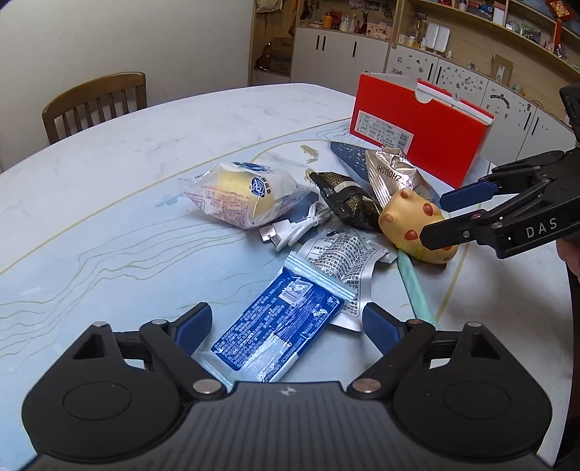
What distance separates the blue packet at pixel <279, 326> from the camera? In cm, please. Close to 14.7 cm.
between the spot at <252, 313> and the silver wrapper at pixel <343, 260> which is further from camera Probably the silver wrapper at pixel <343, 260>.
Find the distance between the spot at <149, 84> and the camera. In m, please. Around 0.913 m.
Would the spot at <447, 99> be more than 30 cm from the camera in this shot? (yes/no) Yes
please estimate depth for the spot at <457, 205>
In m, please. Its depth is about 0.223 m.
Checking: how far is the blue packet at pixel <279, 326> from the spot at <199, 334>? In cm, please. approx 4.6 cm
